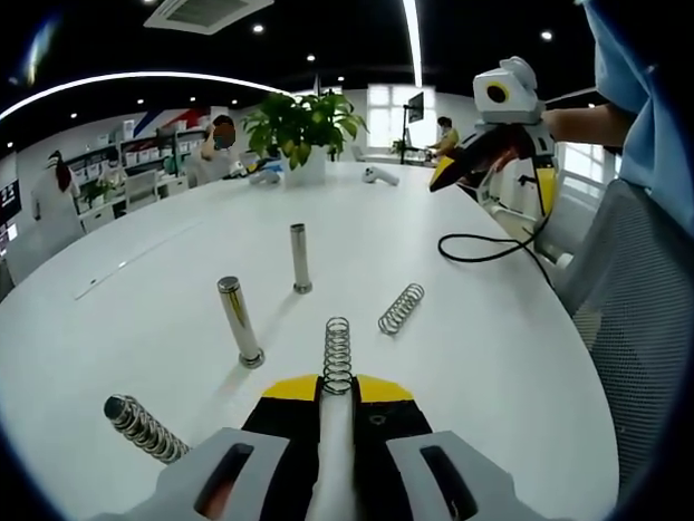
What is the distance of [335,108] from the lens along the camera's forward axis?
0.61 metres

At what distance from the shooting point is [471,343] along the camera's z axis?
0.468 ft

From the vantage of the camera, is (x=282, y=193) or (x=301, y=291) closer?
(x=301, y=291)

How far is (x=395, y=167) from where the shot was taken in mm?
1374

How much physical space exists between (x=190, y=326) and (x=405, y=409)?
16.6 cm

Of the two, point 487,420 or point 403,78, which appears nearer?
point 487,420

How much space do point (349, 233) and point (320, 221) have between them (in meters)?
0.07

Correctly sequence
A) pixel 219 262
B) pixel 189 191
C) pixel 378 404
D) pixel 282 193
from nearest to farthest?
pixel 378 404 → pixel 219 262 → pixel 282 193 → pixel 189 191

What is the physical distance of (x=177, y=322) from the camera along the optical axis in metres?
0.15

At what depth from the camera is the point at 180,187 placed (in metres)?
2.42

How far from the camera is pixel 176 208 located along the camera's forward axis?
0.57m

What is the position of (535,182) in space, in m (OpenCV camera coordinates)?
(2.995, -1.266, 2.711)

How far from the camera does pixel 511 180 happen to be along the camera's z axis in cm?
342.6

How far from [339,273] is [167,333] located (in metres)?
0.17

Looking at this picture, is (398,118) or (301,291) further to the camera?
(398,118)

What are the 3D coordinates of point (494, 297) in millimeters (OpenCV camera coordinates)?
(140, 34, 190)

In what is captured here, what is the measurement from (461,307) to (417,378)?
0.280 feet

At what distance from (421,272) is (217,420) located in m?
0.21

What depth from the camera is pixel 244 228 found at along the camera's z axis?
356 mm

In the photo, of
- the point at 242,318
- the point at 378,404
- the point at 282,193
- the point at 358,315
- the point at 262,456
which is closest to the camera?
the point at 262,456

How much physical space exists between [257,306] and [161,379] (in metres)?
0.10

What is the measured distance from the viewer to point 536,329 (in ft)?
0.48

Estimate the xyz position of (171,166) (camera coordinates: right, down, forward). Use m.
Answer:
(-3.016, -1.657, 3.003)
